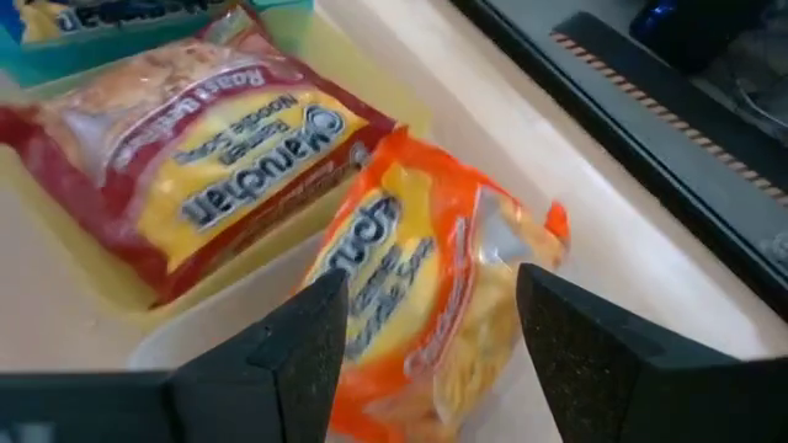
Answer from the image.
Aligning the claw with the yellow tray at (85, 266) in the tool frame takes 17.2 centimetres to the left and 3.9 centimetres down.
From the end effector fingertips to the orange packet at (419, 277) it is 6.9 centimetres.
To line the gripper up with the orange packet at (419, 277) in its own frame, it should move 0.1 centimetres to the right and 3.0 centimetres down.
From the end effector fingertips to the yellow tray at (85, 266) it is 19.9 centimetres.
